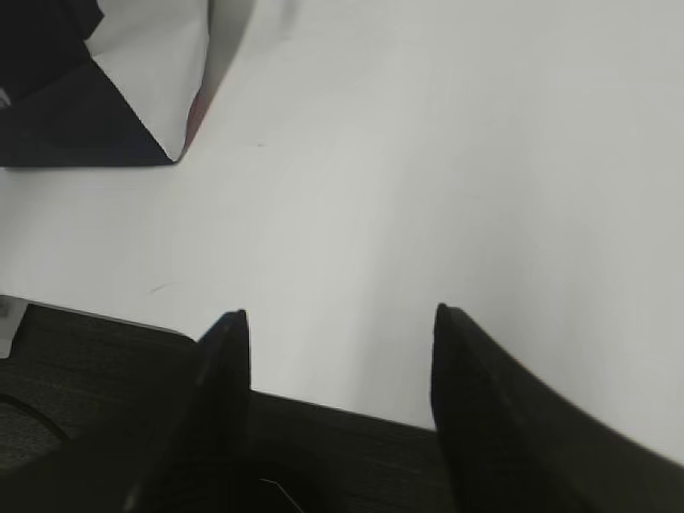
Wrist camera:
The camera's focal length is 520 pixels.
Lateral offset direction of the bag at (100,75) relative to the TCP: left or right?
From what I can see, left.
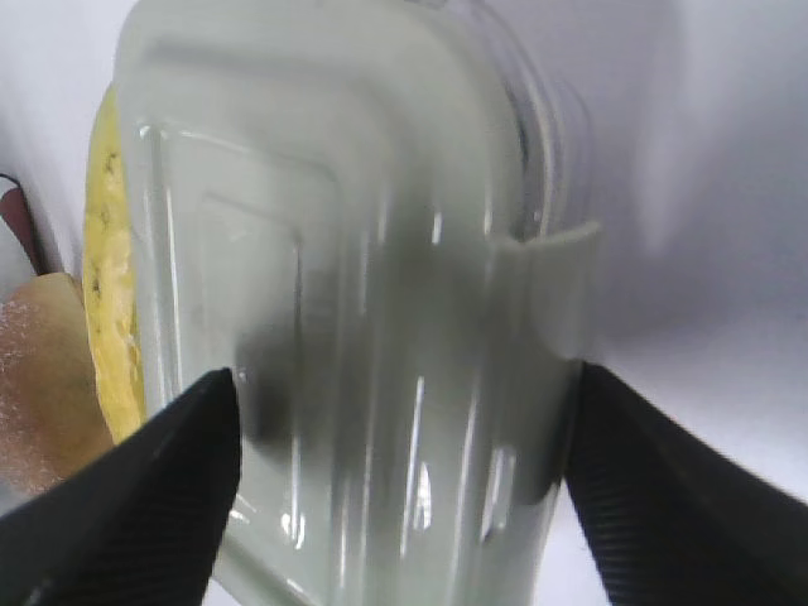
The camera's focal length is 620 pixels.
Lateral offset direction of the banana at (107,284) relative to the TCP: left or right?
From what I can see, left.
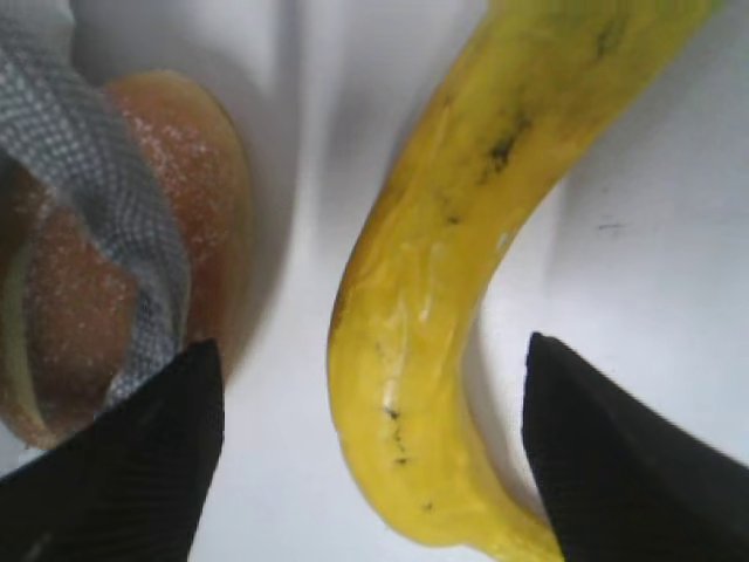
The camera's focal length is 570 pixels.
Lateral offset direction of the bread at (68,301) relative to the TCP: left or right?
From what I can see, left.
